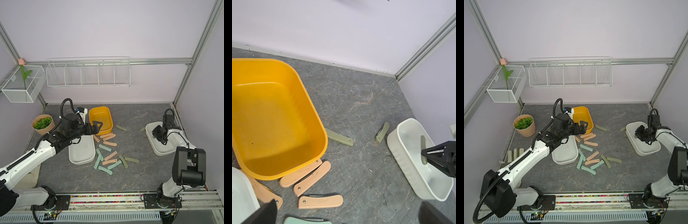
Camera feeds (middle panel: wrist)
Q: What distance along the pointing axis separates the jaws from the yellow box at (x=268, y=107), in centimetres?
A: 27.2cm
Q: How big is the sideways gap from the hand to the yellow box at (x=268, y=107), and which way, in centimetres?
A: 18.0cm to the left
